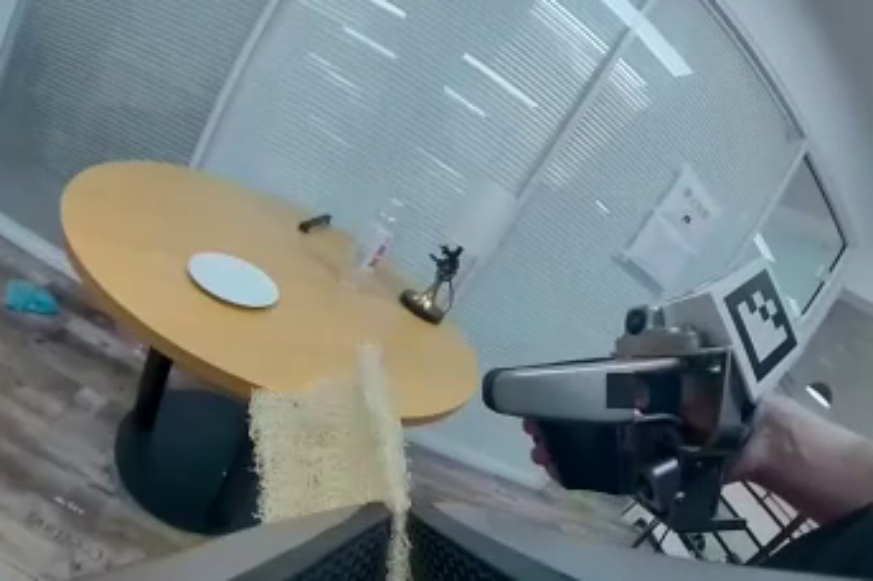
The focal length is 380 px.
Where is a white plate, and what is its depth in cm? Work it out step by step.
Position in the image: (234, 277)
Opposite edges: (190, 259), (274, 301)
Span in the image = sqrt((274 - 190)^2 + (301 - 259)^2) = 94 px
Real span: about 16.2 cm
Distance = focal length * real span / span in the image = 380 * 16.2 / 94 = 65.5 cm
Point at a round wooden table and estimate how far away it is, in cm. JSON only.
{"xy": [343, 351], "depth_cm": 64.2}
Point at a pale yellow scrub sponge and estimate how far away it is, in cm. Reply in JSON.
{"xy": [318, 442], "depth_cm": 12.6}
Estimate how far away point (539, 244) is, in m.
1.49
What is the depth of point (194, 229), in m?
0.72
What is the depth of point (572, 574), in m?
0.07
